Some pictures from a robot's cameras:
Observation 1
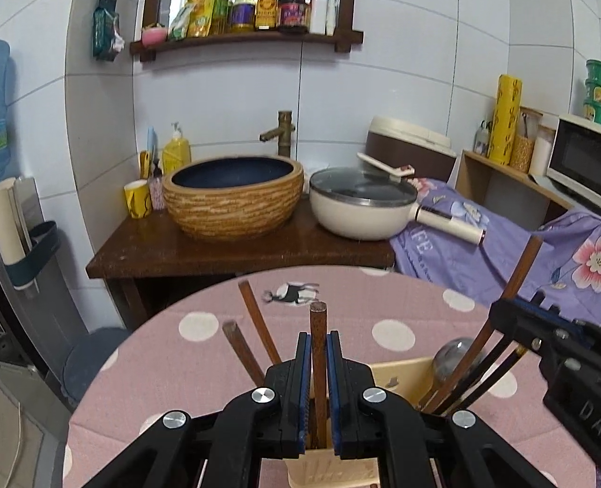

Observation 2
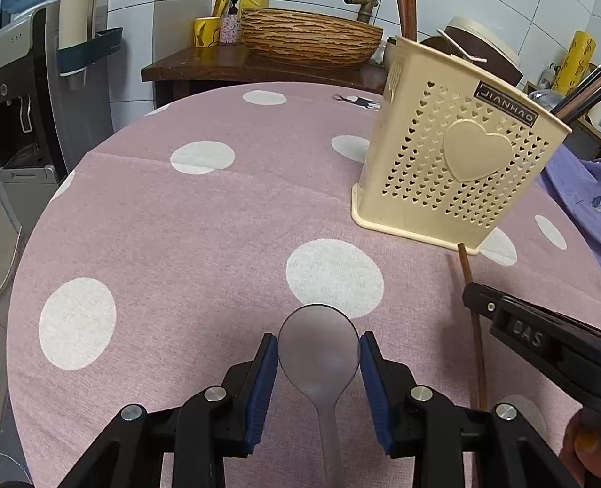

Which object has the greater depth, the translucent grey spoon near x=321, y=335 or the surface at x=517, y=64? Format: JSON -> {"estimate": "surface at x=517, y=64"}
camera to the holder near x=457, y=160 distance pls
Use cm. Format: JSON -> {"estimate_cm": 17.9}
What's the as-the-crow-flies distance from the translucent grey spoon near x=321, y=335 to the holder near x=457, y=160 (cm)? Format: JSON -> {"estimate_cm": 15.6}
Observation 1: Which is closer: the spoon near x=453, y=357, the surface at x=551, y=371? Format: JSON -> {"estimate": "surface at x=551, y=371"}
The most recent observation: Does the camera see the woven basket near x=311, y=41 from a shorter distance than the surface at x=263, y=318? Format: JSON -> {"estimate": false}
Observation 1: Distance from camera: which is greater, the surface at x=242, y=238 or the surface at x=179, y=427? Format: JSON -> {"estimate": "surface at x=242, y=238"}
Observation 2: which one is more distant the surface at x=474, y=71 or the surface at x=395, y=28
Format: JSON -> {"estimate": "surface at x=395, y=28"}
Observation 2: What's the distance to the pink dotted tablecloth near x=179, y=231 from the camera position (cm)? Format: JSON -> {"estimate_cm": 21.0}
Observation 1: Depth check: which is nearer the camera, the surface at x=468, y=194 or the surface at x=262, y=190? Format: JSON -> {"estimate": "surface at x=262, y=190"}
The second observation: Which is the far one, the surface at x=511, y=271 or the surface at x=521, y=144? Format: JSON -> {"estimate": "surface at x=511, y=271"}
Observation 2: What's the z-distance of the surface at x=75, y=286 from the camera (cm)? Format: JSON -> {"estimate_cm": 16.2}
